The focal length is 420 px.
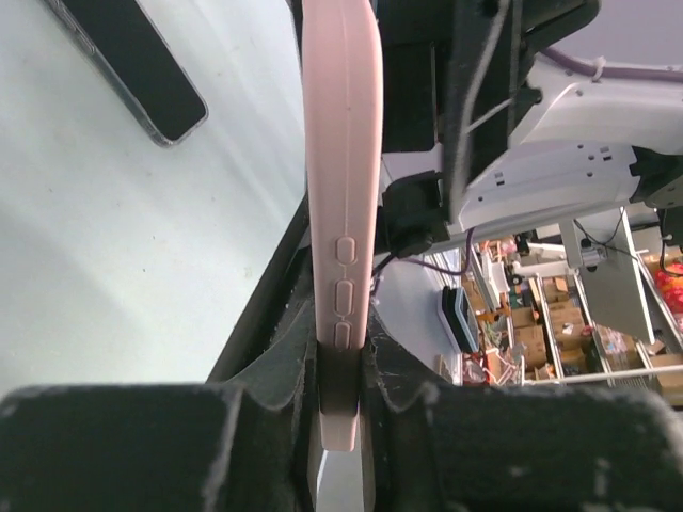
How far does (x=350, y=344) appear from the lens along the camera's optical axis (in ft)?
0.333

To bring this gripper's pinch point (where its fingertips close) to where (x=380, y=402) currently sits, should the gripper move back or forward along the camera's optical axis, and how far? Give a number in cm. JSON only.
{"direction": "back", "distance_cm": 8.7}

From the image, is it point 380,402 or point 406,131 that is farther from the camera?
point 406,131

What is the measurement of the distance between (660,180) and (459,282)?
80.0 centimetres

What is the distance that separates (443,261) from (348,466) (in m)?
0.686

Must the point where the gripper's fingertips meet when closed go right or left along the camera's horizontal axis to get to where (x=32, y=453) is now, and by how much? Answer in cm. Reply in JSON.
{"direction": "left", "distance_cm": 2.2}

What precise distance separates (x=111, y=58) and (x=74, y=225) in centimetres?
12.9

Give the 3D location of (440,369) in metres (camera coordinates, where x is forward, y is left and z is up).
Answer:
(0.804, -0.183, -0.213)

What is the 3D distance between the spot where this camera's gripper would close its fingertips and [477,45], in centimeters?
11.6

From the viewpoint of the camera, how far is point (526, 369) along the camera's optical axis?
427.1 centimetres

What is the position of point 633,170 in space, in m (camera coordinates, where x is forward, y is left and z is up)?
(0.403, -0.282, 0.087)

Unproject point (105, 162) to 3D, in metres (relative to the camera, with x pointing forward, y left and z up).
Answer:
(0.282, 0.164, 0.066)

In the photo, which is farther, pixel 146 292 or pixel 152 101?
pixel 152 101

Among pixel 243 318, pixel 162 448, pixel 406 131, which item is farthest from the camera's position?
pixel 243 318

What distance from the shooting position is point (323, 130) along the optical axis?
69mm

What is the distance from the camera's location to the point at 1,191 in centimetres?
22.2

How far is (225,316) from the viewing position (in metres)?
0.348

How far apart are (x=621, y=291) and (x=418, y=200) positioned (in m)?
0.757

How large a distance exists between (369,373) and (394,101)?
159mm

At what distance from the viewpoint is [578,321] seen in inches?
166.73

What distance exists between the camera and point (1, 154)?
22.7cm

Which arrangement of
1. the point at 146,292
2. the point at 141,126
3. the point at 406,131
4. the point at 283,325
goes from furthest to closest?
the point at 283,325, the point at 141,126, the point at 146,292, the point at 406,131

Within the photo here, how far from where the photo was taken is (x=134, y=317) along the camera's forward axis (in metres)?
0.274

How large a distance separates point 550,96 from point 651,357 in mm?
4565

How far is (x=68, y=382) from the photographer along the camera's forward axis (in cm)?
23.1

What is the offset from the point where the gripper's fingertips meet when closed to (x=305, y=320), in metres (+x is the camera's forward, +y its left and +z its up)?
(-0.030, 0.009, 0.000)

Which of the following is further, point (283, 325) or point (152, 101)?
point (283, 325)
